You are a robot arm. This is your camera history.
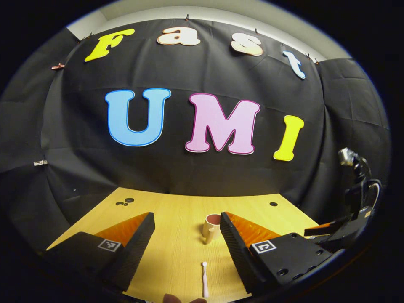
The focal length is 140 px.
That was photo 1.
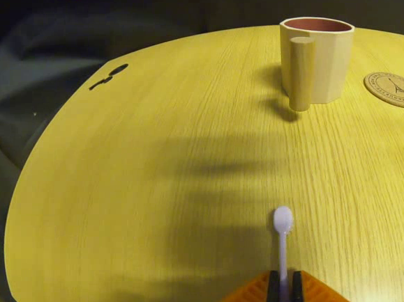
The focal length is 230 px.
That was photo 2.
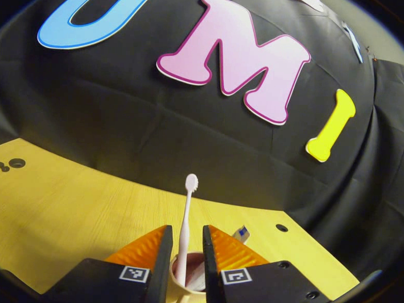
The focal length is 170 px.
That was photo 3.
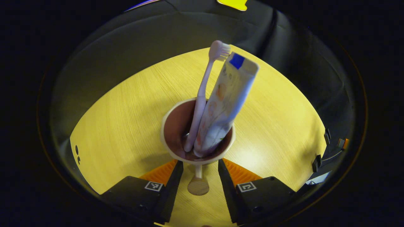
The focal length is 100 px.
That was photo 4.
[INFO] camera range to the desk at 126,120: 19.9 cm
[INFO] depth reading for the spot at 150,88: 23.9 cm
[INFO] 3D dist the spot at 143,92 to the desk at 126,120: 9.5 cm
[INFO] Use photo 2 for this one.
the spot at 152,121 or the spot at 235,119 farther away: the spot at 152,121
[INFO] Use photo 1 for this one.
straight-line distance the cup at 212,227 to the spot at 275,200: 55.4 cm
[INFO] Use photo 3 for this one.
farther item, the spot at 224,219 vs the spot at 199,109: the spot at 224,219
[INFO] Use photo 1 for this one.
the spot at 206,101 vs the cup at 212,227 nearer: the cup at 212,227
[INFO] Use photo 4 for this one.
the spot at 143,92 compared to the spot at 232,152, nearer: the spot at 232,152
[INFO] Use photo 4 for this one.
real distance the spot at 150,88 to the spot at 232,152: 26.4 cm
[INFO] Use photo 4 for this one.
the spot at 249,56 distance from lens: 33.3 cm
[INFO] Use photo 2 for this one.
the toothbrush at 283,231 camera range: 13.5 cm
